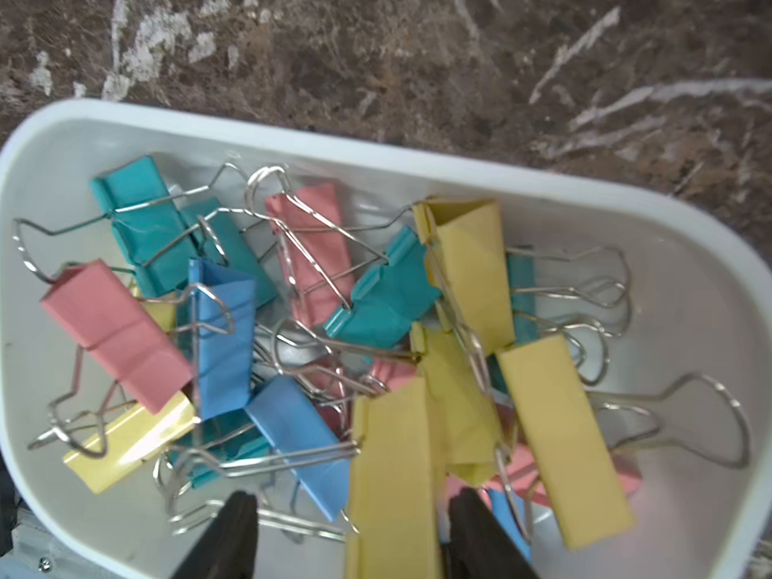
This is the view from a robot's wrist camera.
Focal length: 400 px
Hey, which is nearer the camera, the yellow clip near x=547, y=391 or the teal clip near x=145, y=227? Answer: Between the yellow clip near x=547, y=391 and the teal clip near x=145, y=227, the one more in the foreground is the yellow clip.
Estimate the yellow clip near x=547, y=391's real width, not how big it looks in the image. A rough figure will do. Answer: The real-world width of the yellow clip near x=547, y=391 is close to 2 cm.
